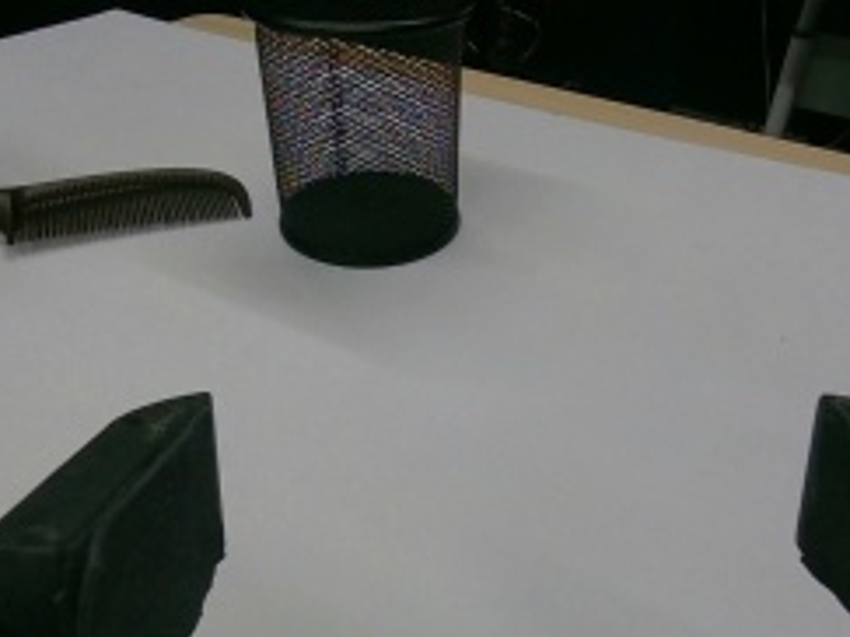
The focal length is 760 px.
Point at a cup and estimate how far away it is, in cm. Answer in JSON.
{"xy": [358, 29], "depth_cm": 25.9}
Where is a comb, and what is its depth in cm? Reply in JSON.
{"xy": [85, 204], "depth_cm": 35.1}
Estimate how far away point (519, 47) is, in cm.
196.4
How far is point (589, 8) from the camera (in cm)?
193.7
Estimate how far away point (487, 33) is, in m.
1.801
